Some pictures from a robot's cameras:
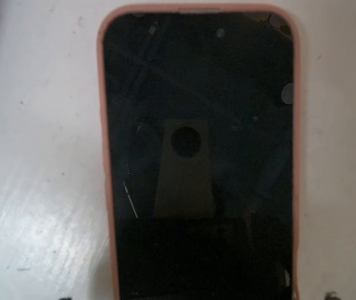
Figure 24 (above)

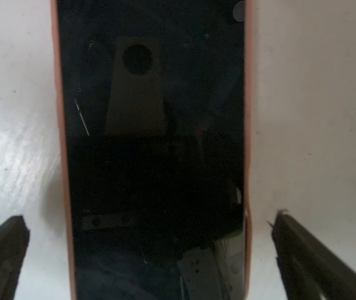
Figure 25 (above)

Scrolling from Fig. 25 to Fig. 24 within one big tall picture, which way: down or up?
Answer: up
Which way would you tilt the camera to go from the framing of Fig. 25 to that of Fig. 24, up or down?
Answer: up
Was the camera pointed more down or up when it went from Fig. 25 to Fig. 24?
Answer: up
